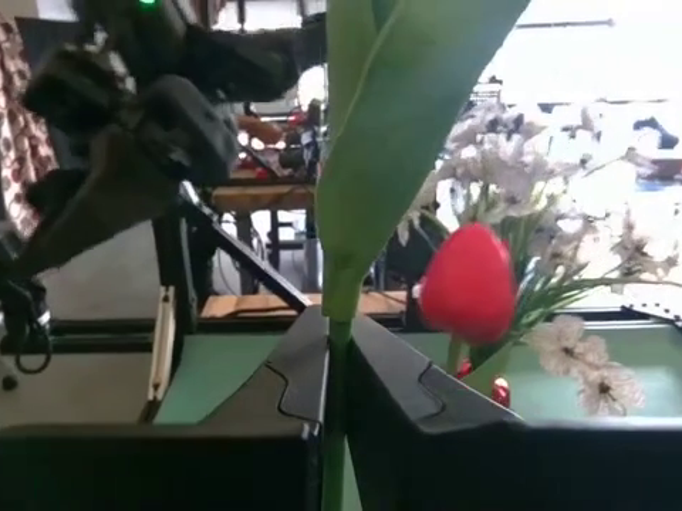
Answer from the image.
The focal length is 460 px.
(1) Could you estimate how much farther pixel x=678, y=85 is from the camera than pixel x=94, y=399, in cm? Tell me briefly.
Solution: The gap is 355.2 cm.
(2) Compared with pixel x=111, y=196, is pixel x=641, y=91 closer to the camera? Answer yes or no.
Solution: No
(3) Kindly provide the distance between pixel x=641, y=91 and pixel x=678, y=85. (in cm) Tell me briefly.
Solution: About 25.0 cm, straight-line.
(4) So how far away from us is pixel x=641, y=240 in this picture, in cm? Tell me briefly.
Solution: Looks like 28.8 cm.
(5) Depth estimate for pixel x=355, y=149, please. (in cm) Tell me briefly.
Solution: 7.9 cm from the camera.
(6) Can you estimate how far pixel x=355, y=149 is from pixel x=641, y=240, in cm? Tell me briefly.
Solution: Estimated: 27.2 cm.
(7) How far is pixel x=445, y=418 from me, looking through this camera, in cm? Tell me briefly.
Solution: The depth is 6.0 cm.
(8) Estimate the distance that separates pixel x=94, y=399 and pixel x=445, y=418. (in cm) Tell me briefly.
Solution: ~63.6 cm
